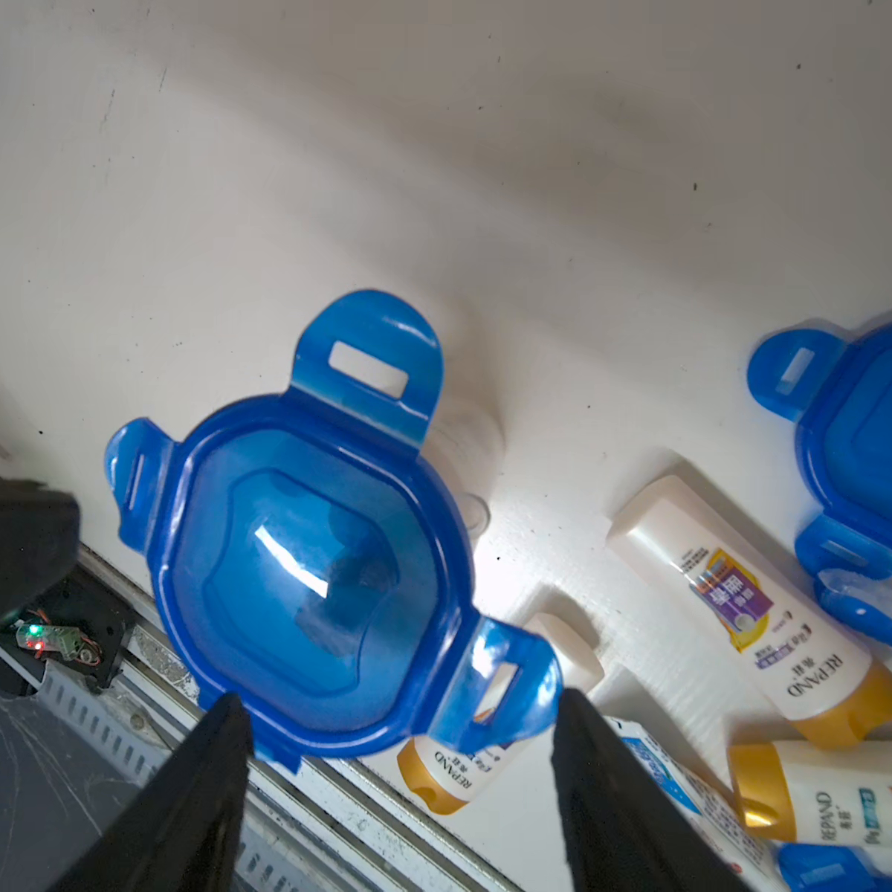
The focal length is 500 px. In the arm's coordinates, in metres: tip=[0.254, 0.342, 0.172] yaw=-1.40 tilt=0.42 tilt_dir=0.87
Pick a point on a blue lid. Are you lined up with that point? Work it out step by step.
Blue lid: pixel (293, 525)
Spot straight below the gripper: (418, 666)
Offset right in the image: about -0.029 m
Offset up in the image: about 0.028 m
Image right, in the arm's axes = (cos(yaw), sin(yaw)) = (cos(-1.40), sin(-1.40)) = (0.170, -0.985)
Image up, in the arm's axes = (-sin(yaw), cos(yaw)) = (0.985, 0.170)
Move = offset right * image right + offset up * image up = -0.029 * (0.170, -0.985) + 0.028 * (0.985, 0.170) = (0.023, 0.033) m
Goal = tip + move = (0.254, 0.342) + (0.023, 0.033) = (0.277, 0.375) m
Length of the move = sqrt(0.023^2 + 0.033^2) = 0.040 m
Lined up (within 0.02 m)? 0.040 >= 0.02, so no
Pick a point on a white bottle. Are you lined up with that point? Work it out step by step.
White bottle: pixel (447, 778)
Spot straight below the gripper: (418, 666)
Offset right in the image: about -0.014 m, ignoring height (the point only appears right of the landing spot because of the viewpoint)
Offset up in the image: about -0.134 m
Image right, in the arm's axes = (cos(yaw), sin(yaw)) = (cos(-1.40), sin(-1.40)) = (0.170, -0.985)
Image up, in the arm's axes = (-sin(yaw), cos(yaw)) = (0.985, 0.170)
Move = offset right * image right + offset up * image up = -0.014 * (0.170, -0.985) + (-0.134) * (0.985, 0.170) = (-0.134, -0.009) m
Goal = tip + move = (0.254, 0.342) + (-0.134, -0.009) = (0.120, 0.333) m
Length of the move = sqrt((-0.134)^2 + (-0.009)^2) = 0.134 m
Lined up (within 0.02 m)? 0.134 >= 0.02, so no
